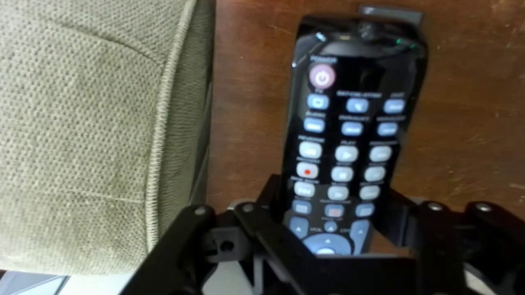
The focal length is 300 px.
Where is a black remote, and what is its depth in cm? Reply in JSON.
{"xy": [359, 62], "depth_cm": 10.3}
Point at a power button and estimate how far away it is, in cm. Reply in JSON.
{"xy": [321, 72], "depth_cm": 10.7}
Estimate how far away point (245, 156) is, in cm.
33.1
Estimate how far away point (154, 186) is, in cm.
21.9
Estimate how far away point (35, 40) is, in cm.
17.8
